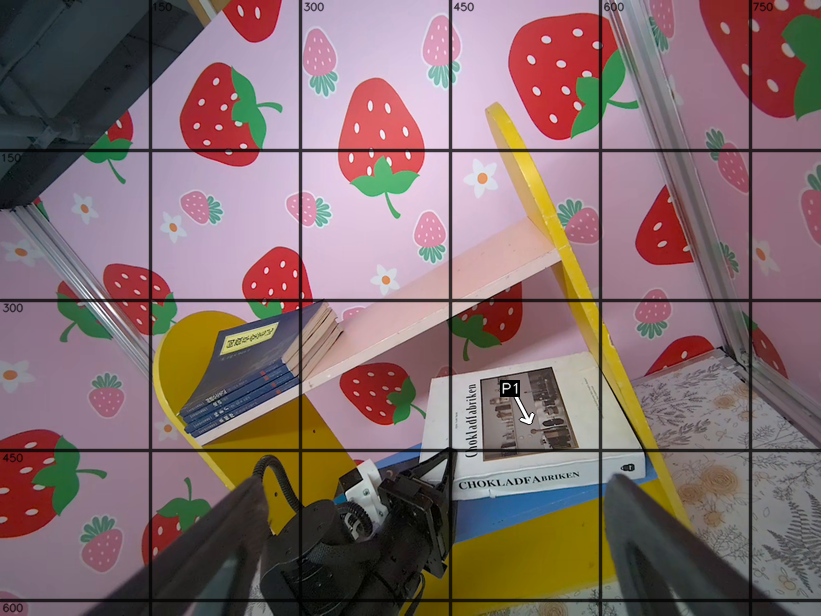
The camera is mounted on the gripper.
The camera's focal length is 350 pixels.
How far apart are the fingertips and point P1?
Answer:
Roughly 15.2 inches.
